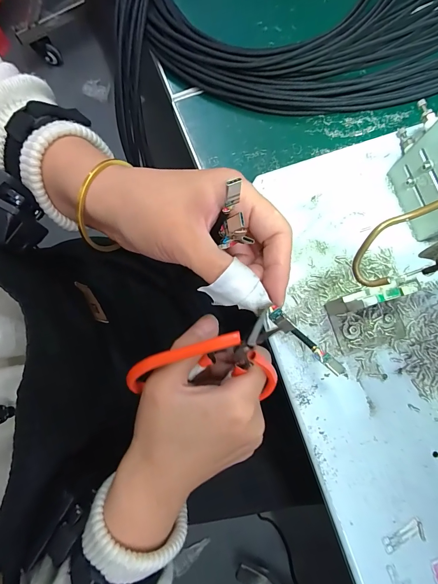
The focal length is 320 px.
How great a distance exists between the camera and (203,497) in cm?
47.6

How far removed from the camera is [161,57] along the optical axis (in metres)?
0.281

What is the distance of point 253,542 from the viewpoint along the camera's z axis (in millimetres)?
991

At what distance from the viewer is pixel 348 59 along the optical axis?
267 millimetres

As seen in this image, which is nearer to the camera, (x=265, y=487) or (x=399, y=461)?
(x=399, y=461)

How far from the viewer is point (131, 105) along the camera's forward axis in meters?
0.308

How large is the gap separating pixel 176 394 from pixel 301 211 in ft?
0.541

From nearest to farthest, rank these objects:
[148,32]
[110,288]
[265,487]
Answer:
[148,32]
[110,288]
[265,487]

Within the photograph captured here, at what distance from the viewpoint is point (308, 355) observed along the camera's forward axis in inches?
9.04

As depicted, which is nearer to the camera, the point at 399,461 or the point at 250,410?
the point at 250,410

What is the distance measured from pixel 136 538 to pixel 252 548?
1023 mm

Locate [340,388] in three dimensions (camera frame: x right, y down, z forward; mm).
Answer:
(87, 69, 225)

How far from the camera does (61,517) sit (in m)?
0.208

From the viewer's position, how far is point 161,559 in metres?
0.196

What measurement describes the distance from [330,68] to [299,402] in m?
0.273

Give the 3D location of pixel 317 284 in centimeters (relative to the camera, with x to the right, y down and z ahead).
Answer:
(7.4, -0.5, 23.7)

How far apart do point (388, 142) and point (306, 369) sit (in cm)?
19.4

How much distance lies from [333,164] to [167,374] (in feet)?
0.677

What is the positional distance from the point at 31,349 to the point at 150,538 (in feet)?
0.466

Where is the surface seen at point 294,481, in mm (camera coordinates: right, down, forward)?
(118, 293, 489)

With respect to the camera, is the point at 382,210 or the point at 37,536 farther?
the point at 382,210

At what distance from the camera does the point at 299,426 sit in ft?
0.732

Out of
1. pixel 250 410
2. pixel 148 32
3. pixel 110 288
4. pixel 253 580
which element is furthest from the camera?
pixel 253 580
